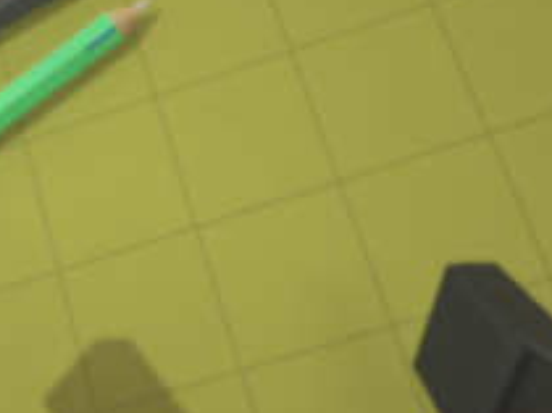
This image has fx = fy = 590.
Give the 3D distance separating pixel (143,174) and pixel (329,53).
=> 0.057 m
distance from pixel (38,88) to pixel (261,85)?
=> 0.058 m
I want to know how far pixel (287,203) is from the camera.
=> 0.152 m
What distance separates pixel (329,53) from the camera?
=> 0.162 m
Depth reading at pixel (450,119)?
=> 0.159 m
